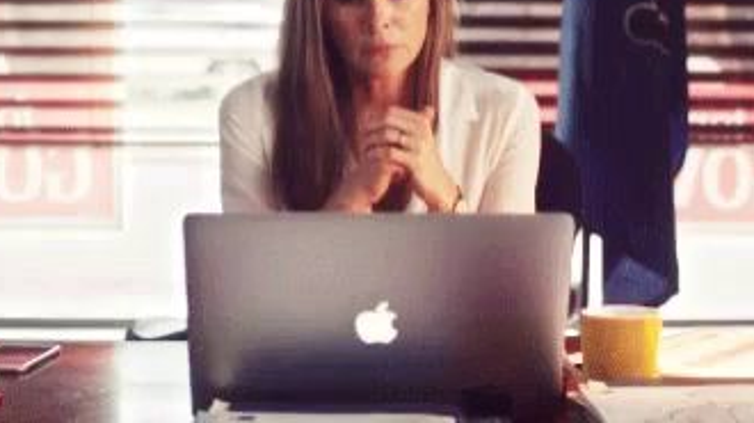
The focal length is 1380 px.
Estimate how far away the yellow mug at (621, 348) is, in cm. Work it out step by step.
Edges: (581, 343), (660, 343)
Physical size: about 9.2 cm
Apparent size = 660 - 581 = 79 px
Depth = focal length * physical size / apparent size = 1380 * 9.2 / 79 = 160.7 cm
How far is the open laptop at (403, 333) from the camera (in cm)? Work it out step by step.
Edges: (187, 318), (565, 318)
Physical size: about 36.3 cm
Apparent size = 565 - 187 = 378 px
Depth = focal length * physical size / apparent size = 1380 * 36.3 / 378 = 132.5 cm
